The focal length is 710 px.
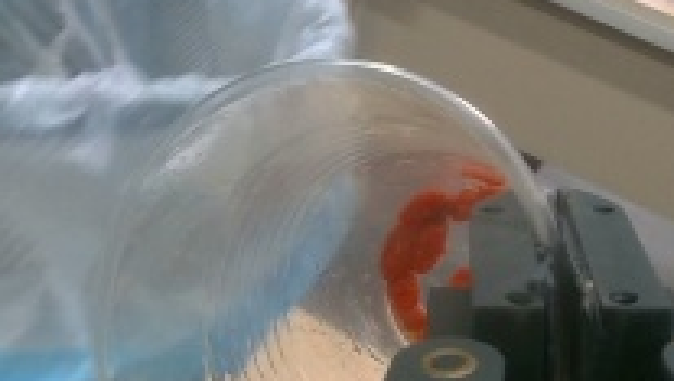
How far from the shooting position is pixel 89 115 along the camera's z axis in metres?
0.171

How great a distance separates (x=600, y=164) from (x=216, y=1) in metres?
1.282

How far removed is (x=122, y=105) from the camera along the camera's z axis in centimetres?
17.5

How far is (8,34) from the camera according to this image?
34.8 centimetres

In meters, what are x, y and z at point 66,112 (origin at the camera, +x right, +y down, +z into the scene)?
(-0.058, -0.017, 0.169)

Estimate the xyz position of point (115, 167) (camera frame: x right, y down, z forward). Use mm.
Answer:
(-49, -5, 172)

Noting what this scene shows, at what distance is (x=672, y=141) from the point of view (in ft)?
4.415

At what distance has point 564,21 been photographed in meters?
1.389

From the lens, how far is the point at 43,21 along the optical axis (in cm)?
34.9

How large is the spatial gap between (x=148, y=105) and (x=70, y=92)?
1.6 centimetres

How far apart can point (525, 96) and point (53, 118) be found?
142.5cm

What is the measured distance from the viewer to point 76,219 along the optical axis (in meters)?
0.177

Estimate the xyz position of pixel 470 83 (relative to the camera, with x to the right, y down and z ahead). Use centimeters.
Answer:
(30.1, -24.1, 156.6)

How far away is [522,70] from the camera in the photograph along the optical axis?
4.862ft

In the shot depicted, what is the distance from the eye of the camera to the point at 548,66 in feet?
4.739
